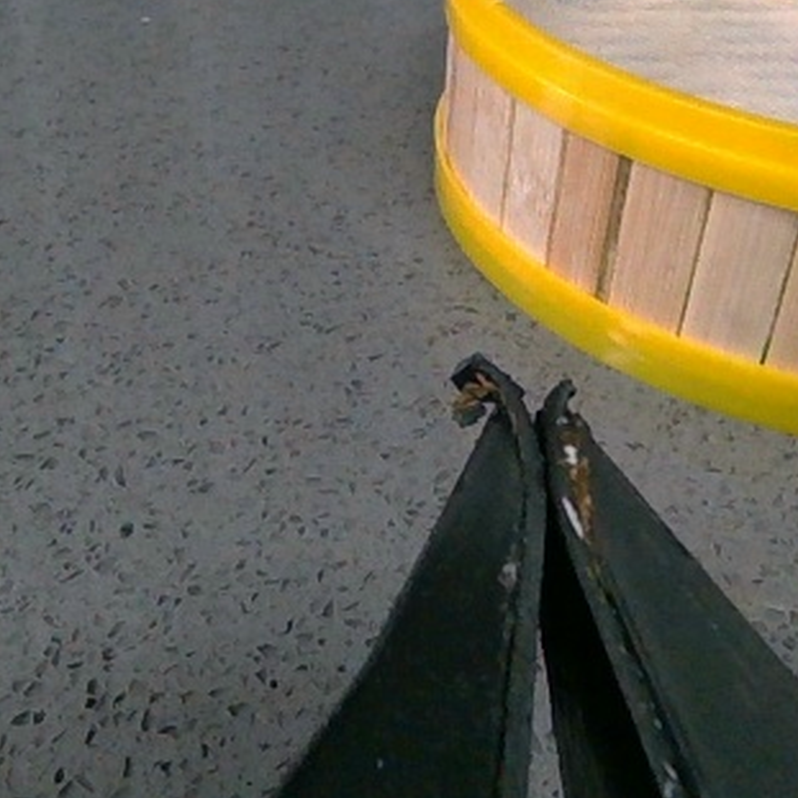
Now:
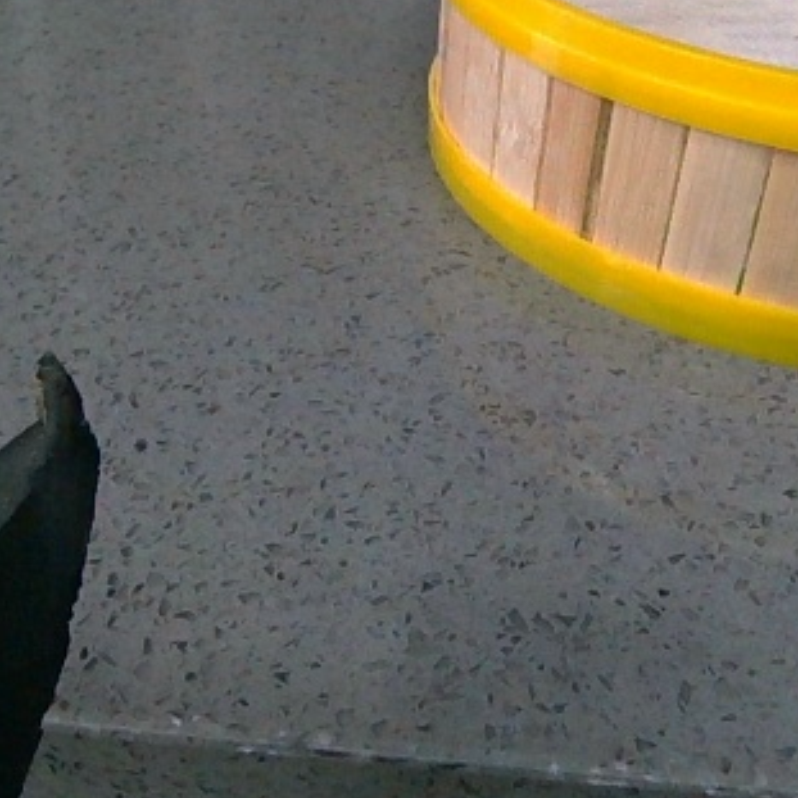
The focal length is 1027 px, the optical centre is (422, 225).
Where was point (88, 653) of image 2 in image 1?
[64, 775]
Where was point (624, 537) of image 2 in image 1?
hidden
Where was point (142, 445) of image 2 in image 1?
[128, 529]
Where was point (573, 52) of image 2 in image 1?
[588, 105]
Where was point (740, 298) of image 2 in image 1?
[765, 368]
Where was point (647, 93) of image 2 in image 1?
[668, 152]
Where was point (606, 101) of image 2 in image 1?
[624, 159]
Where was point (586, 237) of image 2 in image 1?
[601, 298]
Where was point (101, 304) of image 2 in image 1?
[88, 366]
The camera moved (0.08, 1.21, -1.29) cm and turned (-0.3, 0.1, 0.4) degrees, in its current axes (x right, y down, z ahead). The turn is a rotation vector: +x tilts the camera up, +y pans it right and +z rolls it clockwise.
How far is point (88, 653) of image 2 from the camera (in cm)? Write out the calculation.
Match in image 1: (64, 775)
Lens distortion: small
Without the rotation = (64, 775) rotated by (0.3, -0.1, -0.4) degrees = (67, 771)
Parallax in y = 771 - 653 = 118 px
Pixels from centre = 771 - 225 = 546 px
Depth = (focal length · move down - pixels from centre · move ahead) / parallax = (1027 · 1.21 - 546 · (-1.29)) / 118 = (1242.67 - (-704.34)) / 118 = 1947.01 / 118 = 16.5 cm
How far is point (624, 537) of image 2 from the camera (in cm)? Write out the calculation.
Match in image 1: hidden, so can't triangulate
Depth ≈ 18.5 cm
